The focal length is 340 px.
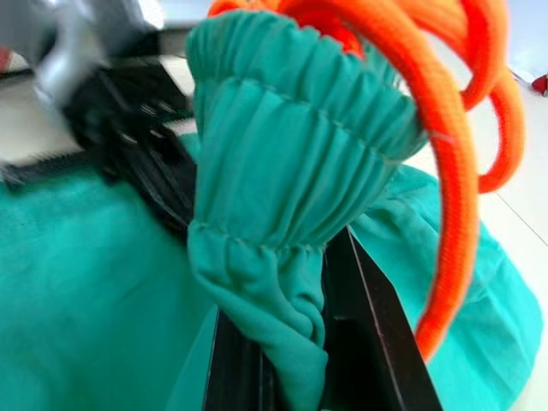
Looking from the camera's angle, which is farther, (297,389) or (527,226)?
(527,226)

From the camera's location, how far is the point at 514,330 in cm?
16.0

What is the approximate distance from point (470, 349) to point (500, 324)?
0.064ft

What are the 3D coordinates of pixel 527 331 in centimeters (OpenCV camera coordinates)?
(12.4, 6.3, 16.3)

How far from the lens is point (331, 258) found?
0.070 m

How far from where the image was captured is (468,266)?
0.214 feet

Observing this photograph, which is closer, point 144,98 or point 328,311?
point 328,311

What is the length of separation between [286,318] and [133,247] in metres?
0.125

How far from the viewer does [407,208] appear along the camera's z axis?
18.1cm

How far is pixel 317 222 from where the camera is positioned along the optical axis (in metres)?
0.058

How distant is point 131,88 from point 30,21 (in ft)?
0.185

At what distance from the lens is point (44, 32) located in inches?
6.00

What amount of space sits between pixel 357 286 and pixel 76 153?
165 mm

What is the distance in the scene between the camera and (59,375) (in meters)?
0.124

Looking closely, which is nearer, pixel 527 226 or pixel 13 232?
pixel 13 232

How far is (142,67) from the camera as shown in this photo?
0.159m

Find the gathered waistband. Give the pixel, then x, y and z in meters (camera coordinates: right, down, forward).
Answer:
(292, 145), at (0.003, -0.009, 0.054)

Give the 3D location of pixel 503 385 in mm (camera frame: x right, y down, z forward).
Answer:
(106, 85, 155)

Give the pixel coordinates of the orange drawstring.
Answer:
(445,136)
